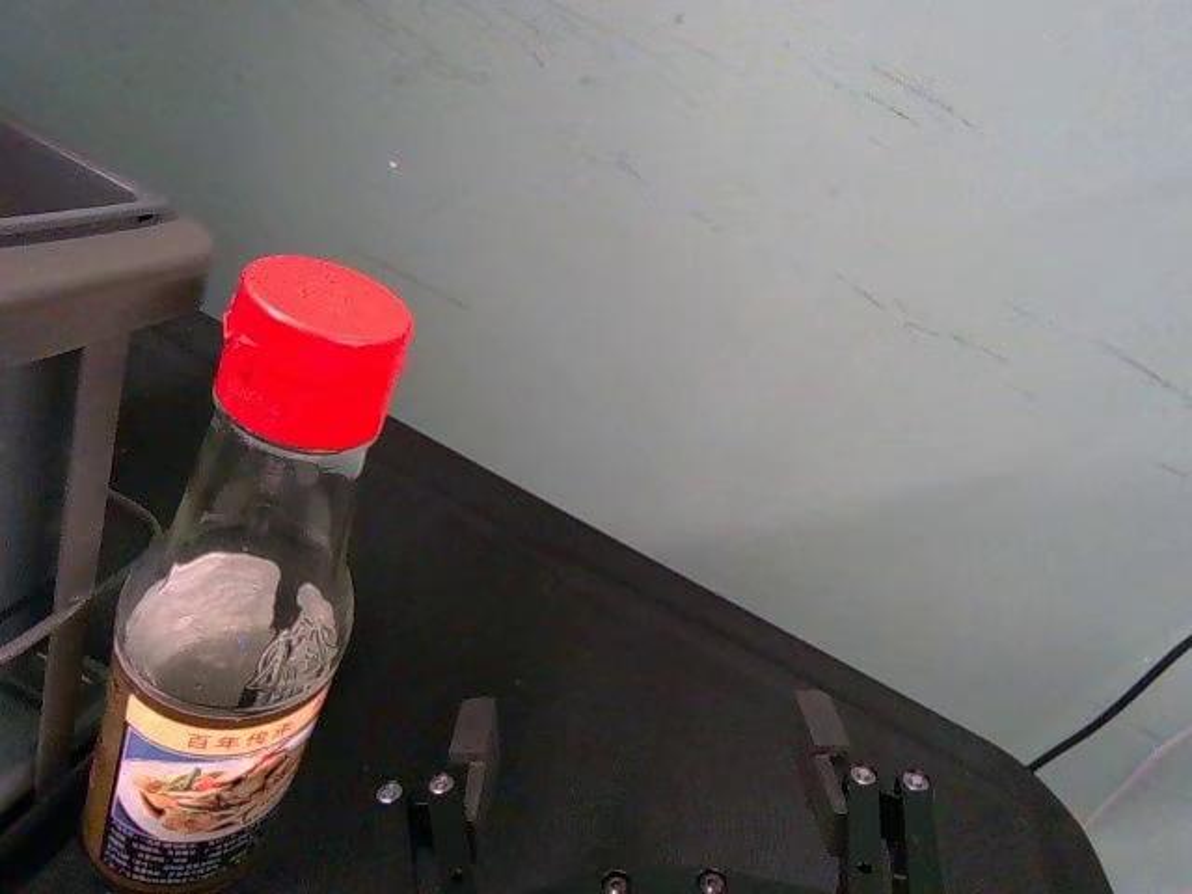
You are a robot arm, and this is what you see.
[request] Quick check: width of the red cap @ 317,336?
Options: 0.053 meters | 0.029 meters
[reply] 0.029 meters
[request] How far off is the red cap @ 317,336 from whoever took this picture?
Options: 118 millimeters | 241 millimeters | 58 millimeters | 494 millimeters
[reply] 118 millimeters
